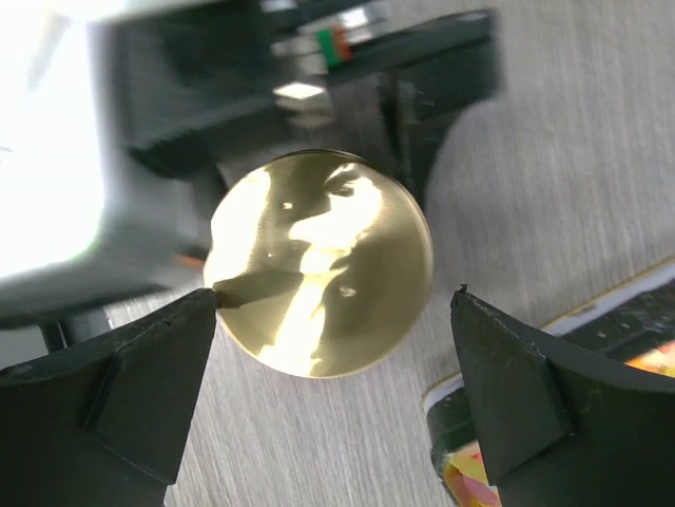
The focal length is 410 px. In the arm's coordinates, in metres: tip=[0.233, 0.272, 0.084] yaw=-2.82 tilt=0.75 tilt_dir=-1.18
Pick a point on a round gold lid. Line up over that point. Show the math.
Round gold lid: pixel (317, 269)
Spot straight below the gripper: (331, 303)
Error right in the image: about -0.005 m
Error up in the image: about 0.012 m
Image right, in the arm's axes = (cos(yaw), sin(yaw)) = (cos(-2.82), sin(-2.82)) = (-0.949, -0.316)
Image up, in the arm's axes = (-sin(yaw), cos(yaw)) = (0.316, -0.949)
Move = error right * image right + error up * image up = -0.005 * (-0.949, -0.316) + 0.012 * (0.316, -0.949) = (0.009, -0.010) m
New position = tip + move = (0.233, 0.272) + (0.009, -0.010) = (0.242, 0.262) m
Distance to move = sqrt(0.009^2 + (-0.010)^2) = 0.013 m
Lined up before moving (within 0.02 m)? 0.013 < 0.02, so yes
